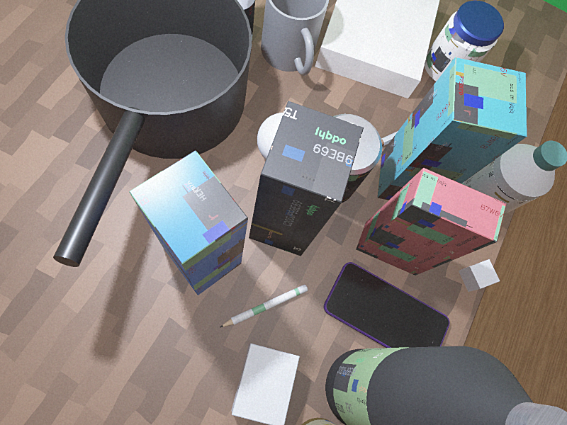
range the jar located at (465,37) to the mug located at (292,33) (inches)	9
the box located at (194,220) ↔ the block located at (479,275) distance (inches)	15
straight-line distance the spot at pixel (268,309) to the spot at pixel (299,156) (inches)	9
range the spot at pixel (396,122) to the spot at pixel (361,225) (inches)	7
less depth (the jar located at (465,37) vs the box located at (194,220))	box
the mug located at (292,33) distance from viewpoint (inches)	22
the block located at (479,275) depth (from camera) (inches)	21
the spot at pixel (537,295) / the spot at pixel (363,389) distance (inches)	54
